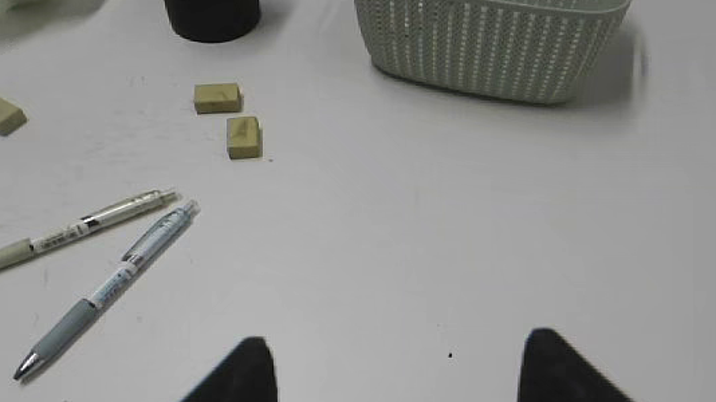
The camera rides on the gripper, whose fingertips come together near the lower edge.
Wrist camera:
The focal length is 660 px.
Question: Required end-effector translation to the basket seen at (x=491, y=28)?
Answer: Right by 6.9 centimetres, up by 2.0 centimetres, forward by 37.4 centimetres.

